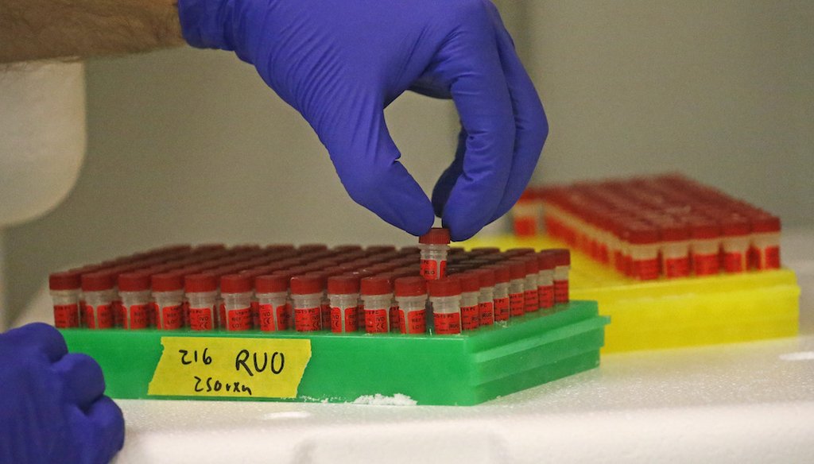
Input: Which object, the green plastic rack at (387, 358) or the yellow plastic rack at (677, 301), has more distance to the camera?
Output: The yellow plastic rack
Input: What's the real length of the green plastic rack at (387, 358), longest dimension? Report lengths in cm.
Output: 20.7 cm
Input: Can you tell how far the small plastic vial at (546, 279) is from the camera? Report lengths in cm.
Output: 62.2 cm
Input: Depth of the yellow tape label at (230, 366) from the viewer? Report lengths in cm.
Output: 58.5 cm
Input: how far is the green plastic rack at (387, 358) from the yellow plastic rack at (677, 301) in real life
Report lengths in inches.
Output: 6.1 in
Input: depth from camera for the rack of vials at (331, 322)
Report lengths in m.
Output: 0.589 m
